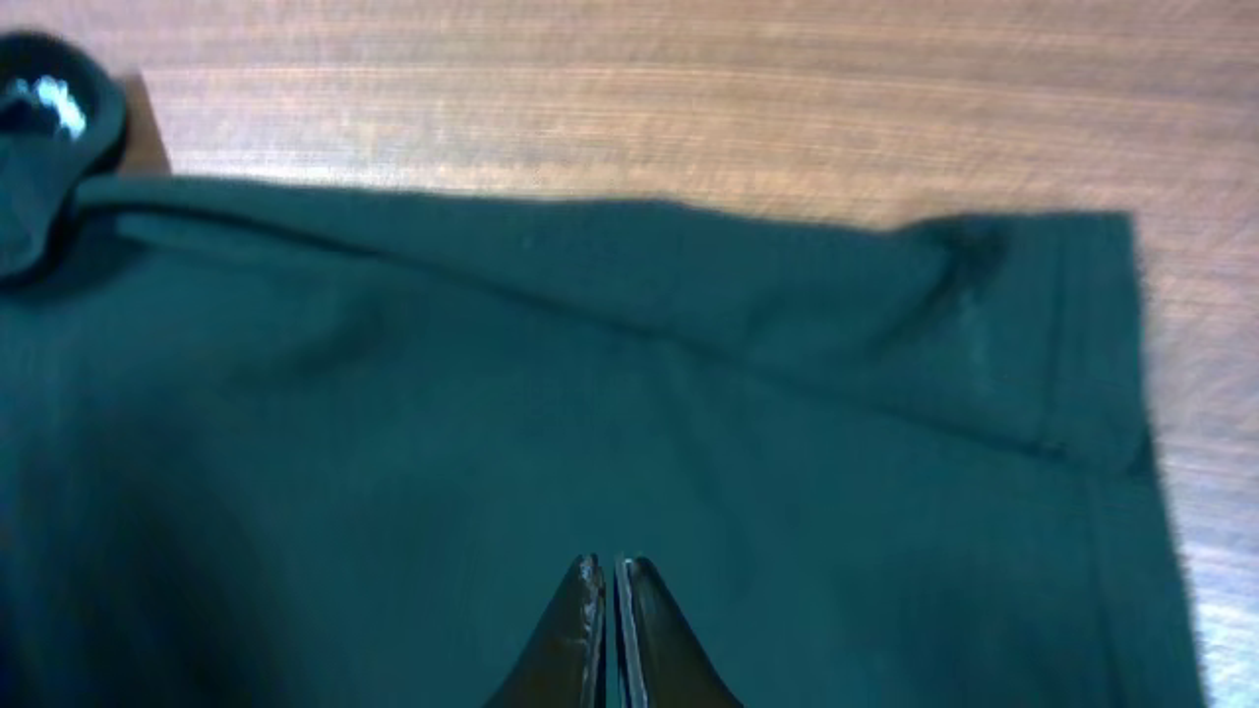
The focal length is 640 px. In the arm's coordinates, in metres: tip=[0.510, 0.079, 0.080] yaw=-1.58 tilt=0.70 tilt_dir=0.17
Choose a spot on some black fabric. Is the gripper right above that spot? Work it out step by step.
Black fabric: at (364, 396)
Spot straight below the gripper: (670, 557)
Error right in the image: about -0.098 m
Error up in the image: about 0.048 m
Image right, in the arm's axes = (cos(yaw), sin(yaw)) = (cos(-1.58), sin(-1.58)) = (-0.009, -1.000)
Image up, in the arm's axes = (-sin(yaw), cos(yaw)) = (1.000, -0.009)
Move = error right * image right + error up * image up = -0.098 * (-0.009, -1.000) + 0.048 * (1.000, -0.009) = (0.049, 0.098) m
New position = tip + move = (0.510, 0.079) + (0.049, 0.098) = (0.559, 0.177) m
Length of the move = sqrt(0.049^2 + 0.098^2) = 0.110 m
Lined up (within 0.02 m)? 0.110 >= 0.02, so no
